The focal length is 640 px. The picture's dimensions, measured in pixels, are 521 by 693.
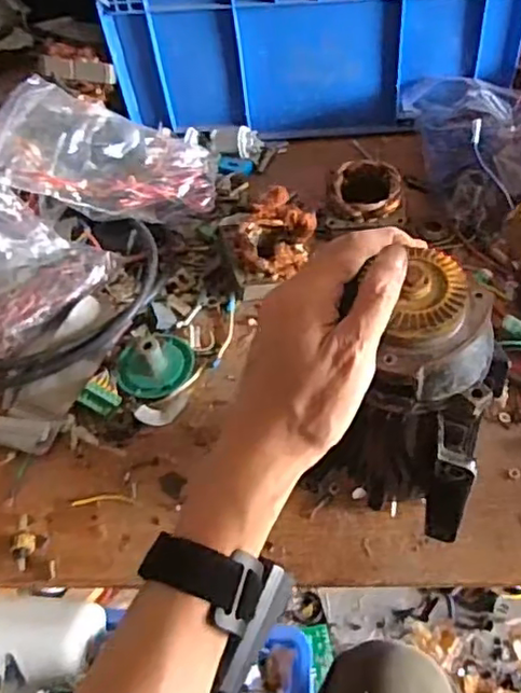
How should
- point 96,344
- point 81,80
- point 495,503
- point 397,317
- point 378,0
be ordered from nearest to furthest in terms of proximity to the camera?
point 397,317 → point 495,503 → point 96,344 → point 378,0 → point 81,80

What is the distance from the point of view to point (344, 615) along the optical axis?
3.743 feet

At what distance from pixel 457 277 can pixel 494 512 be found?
0.748 feet

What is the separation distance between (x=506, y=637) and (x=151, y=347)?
2.887ft

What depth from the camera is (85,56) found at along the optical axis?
736 mm

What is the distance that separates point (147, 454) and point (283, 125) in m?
0.45

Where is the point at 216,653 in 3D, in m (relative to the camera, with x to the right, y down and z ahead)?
(-0.020, 0.146, 0.313)

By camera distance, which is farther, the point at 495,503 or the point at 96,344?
the point at 96,344

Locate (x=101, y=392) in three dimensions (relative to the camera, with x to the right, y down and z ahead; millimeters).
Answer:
(-133, 39, 566)

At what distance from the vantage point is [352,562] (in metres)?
0.47

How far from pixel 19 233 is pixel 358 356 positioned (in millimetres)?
447

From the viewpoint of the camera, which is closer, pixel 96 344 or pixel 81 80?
pixel 96 344

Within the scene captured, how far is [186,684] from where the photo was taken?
0.969 feet

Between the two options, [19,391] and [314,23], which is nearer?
[19,391]

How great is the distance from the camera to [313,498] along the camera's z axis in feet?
1.64

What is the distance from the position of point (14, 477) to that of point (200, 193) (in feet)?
1.11

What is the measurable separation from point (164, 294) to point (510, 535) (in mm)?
385

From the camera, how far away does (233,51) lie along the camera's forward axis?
0.72 metres

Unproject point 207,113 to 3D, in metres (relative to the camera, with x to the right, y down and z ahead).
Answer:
(-0.062, -0.282, 0.781)

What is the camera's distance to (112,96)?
0.77 m

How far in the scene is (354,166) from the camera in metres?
0.66

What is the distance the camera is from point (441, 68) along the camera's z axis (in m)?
0.73

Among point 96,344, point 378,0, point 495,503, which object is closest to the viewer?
point 495,503
